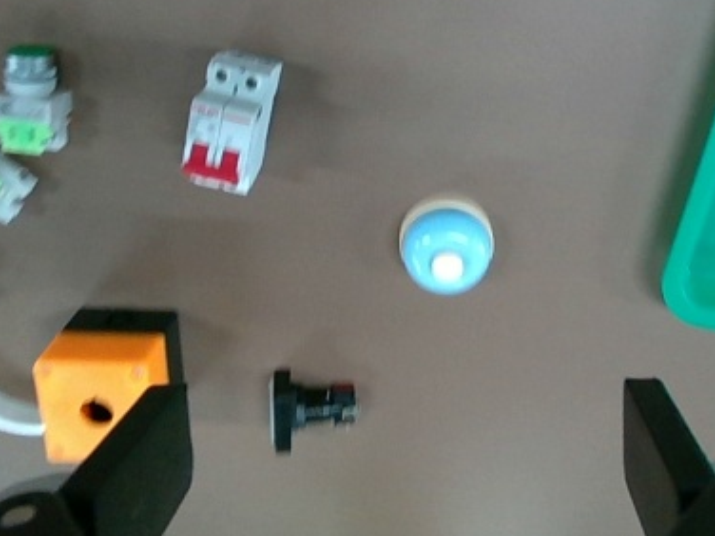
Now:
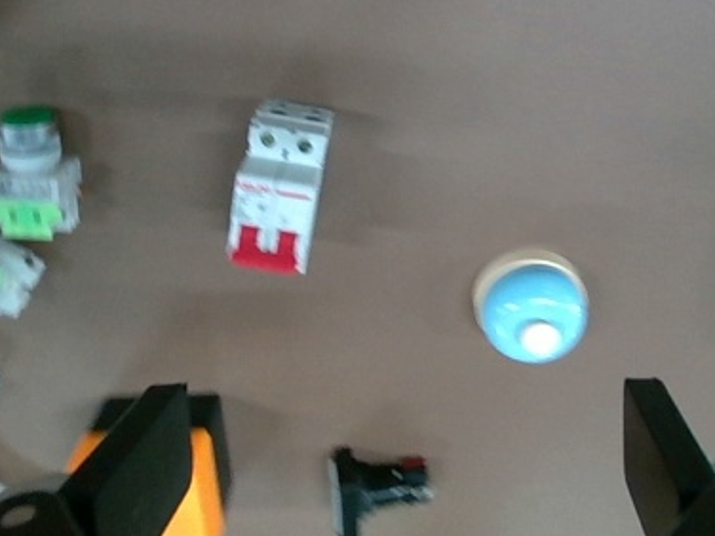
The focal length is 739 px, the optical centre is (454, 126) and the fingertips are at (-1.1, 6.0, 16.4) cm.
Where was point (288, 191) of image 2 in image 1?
[234, 116]
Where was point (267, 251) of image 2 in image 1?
[212, 166]
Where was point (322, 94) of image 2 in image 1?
[273, 48]
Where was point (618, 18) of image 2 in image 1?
out of view
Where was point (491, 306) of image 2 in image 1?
[411, 243]
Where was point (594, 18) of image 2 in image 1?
out of view
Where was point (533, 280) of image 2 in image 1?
[448, 221]
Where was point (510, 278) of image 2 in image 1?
[428, 218]
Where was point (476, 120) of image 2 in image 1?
[402, 79]
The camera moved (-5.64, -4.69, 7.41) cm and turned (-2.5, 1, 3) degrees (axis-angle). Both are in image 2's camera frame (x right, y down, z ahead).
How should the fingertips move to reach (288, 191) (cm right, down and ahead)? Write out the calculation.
In image 1: (234, 116)
Lens distortion: small
Without the rotation = (234, 116) rotated by (2.5, -1, -3) degrees = (219, 96)
Shift in y = 96 - 191 = -95 px
Pixels from centre = 96 - 126 = -30 px
Depth = (focal length × move down - pixels from centre × move ahead) / shift = (739 × (-4.69) - (-30) × 7.41) / (-95) = (-3465.91 - (-222.3)) / (-95) = -3243.61 / (-95) = 34.1 cm
Right of the camera = (x - centre x) × depth / focal length = (288 - 454) × 34.1 / 739 = -7.7 cm
Down from the camera = (y - centre y) × depth / focal length = (191 - 126) × 34.1 / 739 = 3.0 cm
From the fingertips = (right, down, depth) - fingertips = (-7.7, 3.0, 34.1) - (-1.1, 6.0, 16.4) = (-6.6, -3.0, 17.7) cm
Between the fingers? no
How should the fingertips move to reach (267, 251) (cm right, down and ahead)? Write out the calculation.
In image 1: (212, 166)
Lens distortion: small
Without the rotation = (212, 166) rotated by (2.5, -1, -3) degrees = (200, 147)
Shift in y = 147 - 251 = -104 px
Pixels from centre = 147 - 126 = 21 px
Depth = (focal length × move down - pixels from centre × move ahead) / shift = (739 × (-4.69) - 21 × 7.41) / (-104) = (-3465.91 - 155.61) / (-104) = -3621.52 / (-104) = 34.8 cm
Right of the camera = (x - centre x) × depth / focal length = (267 - 454) × 34.8 / 739 = -8.8 cm
Down from the camera = (y - centre y) × depth / focal length = (251 - 126) × 34.8 / 739 = 5.9 cm
From the fingertips = (right, down, depth) - fingertips = (-8.8, 5.9, 34.8) - (-1.1, 6.0, 16.4) = (-7.7, -0.1, 18.4) cm
Between the fingers? no
